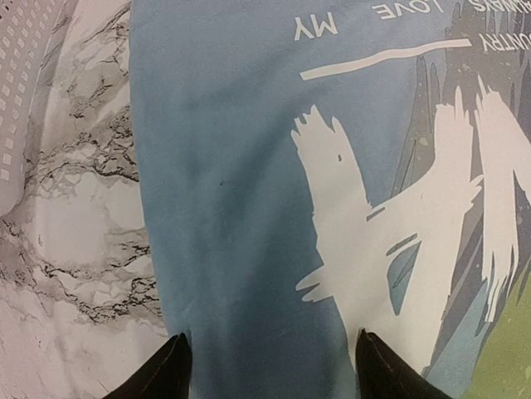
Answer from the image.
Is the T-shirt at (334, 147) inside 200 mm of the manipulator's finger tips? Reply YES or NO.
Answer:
YES
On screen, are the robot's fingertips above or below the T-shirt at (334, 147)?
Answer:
below
